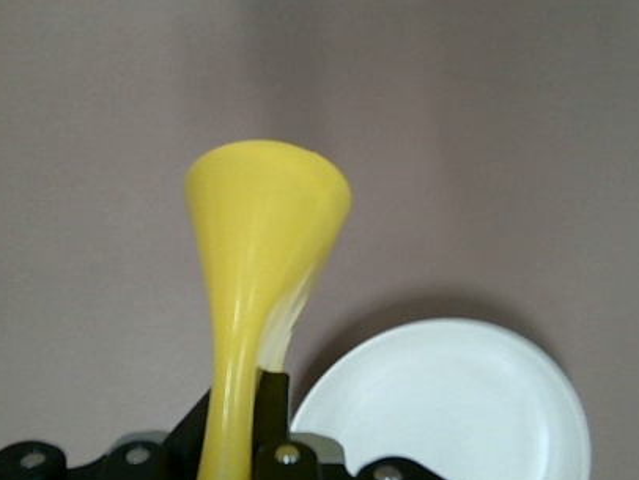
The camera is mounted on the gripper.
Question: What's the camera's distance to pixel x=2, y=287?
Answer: around 36.2cm

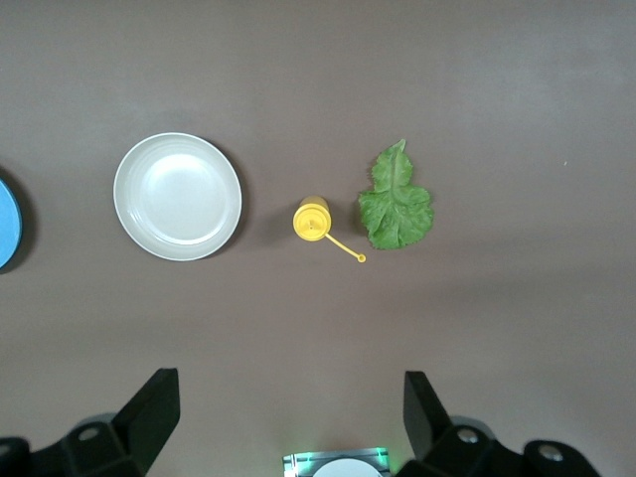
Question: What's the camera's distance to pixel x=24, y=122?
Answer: around 59.2cm

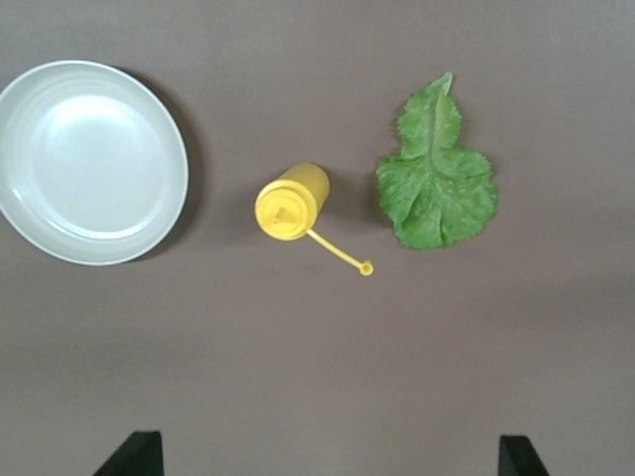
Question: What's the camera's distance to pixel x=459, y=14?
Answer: around 52.7cm

